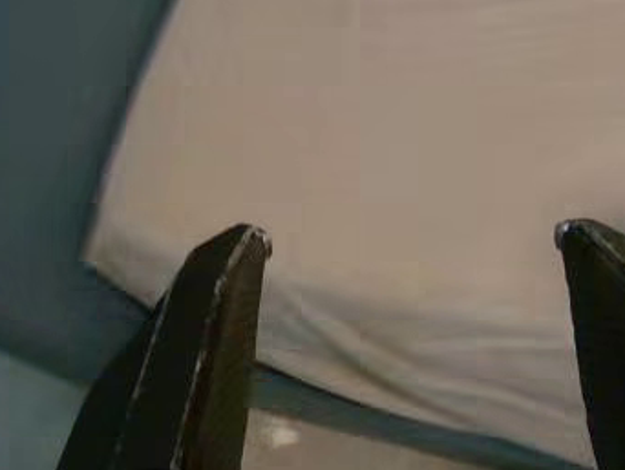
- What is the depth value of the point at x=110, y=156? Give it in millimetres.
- 517 millimetres
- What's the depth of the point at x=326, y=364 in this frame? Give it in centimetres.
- 46.9 centimetres
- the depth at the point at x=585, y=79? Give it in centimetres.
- 43.8 centimetres
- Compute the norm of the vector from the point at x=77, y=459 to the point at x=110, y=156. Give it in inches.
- 18.3 inches
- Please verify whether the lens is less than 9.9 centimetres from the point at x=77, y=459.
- Yes
